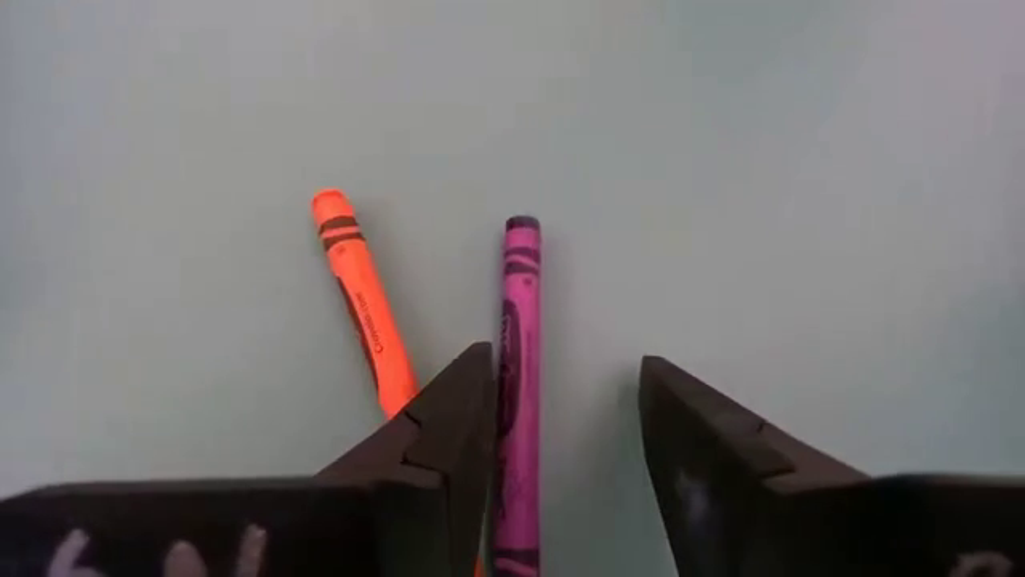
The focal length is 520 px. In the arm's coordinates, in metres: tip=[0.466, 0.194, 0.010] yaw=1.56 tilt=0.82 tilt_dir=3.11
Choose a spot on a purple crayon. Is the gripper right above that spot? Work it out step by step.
Purple crayon: pixel (519, 385)
Where the gripper would land: (569, 379)
Offset right in the image ≈ -0.011 m
Offset up in the image ≈ -0.004 m
Image right, in the arm's axes = (cos(yaw), sin(yaw)) = (cos(1.56), sin(1.56)) = (0.011, 1.000)
Image up, in the arm's axes = (-sin(yaw), cos(yaw)) = (-1.000, 0.011)
Move = offset right · image right + offset up · image up = -0.011 · (0.011, 1.000) + (-0.004) · (-1.000, 0.011) = (0.004, -0.011) m
Target = tip + move = (0.466, 0.194) + (0.004, -0.011) = (0.470, 0.183) m
Distance to move = √(0.004² + (-0.011)²) = 0.012 m
Lined up (within 0.02 m)? 0.012 < 0.02, so yes
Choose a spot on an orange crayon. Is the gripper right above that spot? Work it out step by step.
Orange crayon: pixel (364, 305)
Where the gripper would land: (569, 379)
Offset right in the image ≈ -0.042 m
Offset up in the image ≈ 0.012 m
Image right, in the arm's axes = (cos(yaw), sin(yaw)) = (cos(1.56), sin(1.56)) = (0.011, 1.000)
Image up, in the arm's axes = (-sin(yaw), cos(yaw)) = (-1.000, 0.011)
Move = offset right · image right + offset up · image up = -0.042 · (0.011, 1.000) + 0.012 · (-1.000, 0.011) = (-0.012, -0.042) m
Target = tip + move = (0.466, 0.194) + (-0.012, -0.042) = (0.454, 0.152) m
Distance to move = √((-0.012)² + (-0.042)²) = 0.044 m
Lined up (within 0.02 m)? 0.044 ≥ 0.02, so no
